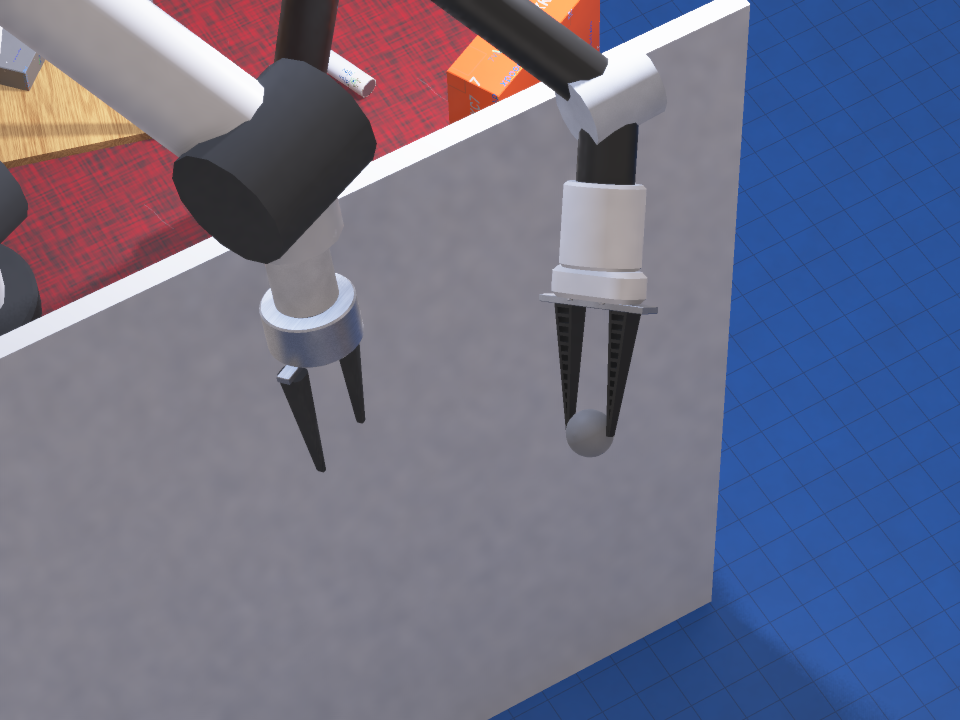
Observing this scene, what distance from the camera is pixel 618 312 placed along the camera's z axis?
2.598 m

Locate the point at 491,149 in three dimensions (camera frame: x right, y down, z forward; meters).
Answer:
(0.010, -0.181, 2.767)

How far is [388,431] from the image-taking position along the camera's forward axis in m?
3.019

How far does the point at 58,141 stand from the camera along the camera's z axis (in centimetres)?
310.9

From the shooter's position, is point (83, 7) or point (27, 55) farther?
point (27, 55)

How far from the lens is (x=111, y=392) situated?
8.975 feet

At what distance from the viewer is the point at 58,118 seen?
3125 mm

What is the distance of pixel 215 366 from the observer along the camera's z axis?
2.789 m

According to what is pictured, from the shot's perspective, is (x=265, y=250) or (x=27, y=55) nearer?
(x=265, y=250)

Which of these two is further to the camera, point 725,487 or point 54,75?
point 725,487

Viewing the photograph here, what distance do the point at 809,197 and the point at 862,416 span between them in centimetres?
33.0

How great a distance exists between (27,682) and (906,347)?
130.0 cm

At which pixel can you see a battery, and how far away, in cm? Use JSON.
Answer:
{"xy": [350, 75], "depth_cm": 313.5}

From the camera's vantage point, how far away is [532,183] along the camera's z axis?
2.839m

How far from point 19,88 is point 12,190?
1.013 feet

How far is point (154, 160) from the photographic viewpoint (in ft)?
10.191

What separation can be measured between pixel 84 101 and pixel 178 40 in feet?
2.301

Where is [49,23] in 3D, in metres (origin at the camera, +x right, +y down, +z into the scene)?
(-0.326, -0.255, 2.433)
